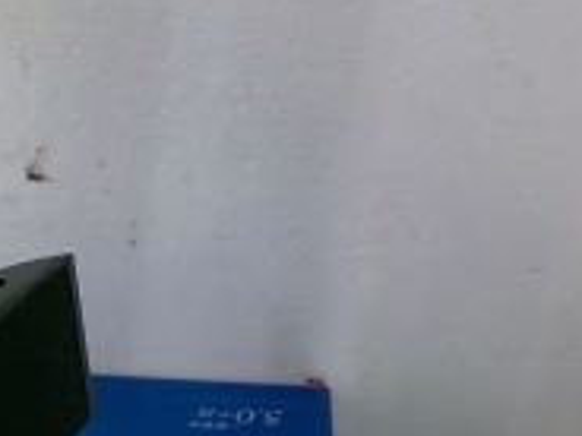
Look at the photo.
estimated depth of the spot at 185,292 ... 27.6 cm
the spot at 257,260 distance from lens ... 27.2 cm
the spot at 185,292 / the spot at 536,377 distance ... 15.2 cm
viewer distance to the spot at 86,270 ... 27.4 cm
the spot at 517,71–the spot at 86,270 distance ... 18.1 cm
